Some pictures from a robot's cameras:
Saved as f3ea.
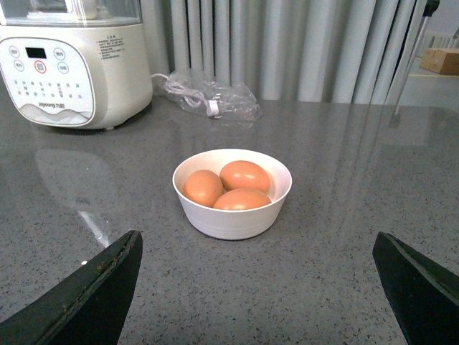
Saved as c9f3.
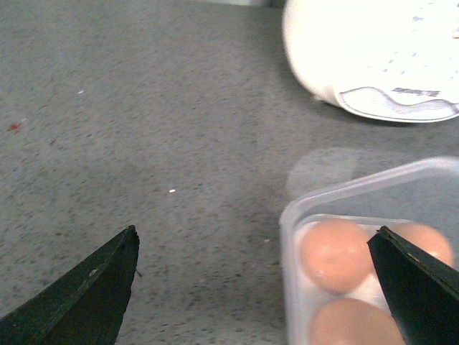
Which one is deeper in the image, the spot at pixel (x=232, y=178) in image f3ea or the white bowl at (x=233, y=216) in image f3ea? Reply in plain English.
The spot at pixel (x=232, y=178) in image f3ea is the more distant one.
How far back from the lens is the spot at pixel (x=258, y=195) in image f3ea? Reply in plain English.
Somewhere near 26.6 cm.
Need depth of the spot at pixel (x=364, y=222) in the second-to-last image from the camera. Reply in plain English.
About 29.9 cm from the camera.
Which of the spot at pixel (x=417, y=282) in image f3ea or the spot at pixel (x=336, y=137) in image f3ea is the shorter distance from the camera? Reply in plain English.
I'd say the spot at pixel (x=417, y=282) in image f3ea.
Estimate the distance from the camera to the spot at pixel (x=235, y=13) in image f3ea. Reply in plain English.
60.2 cm or so.
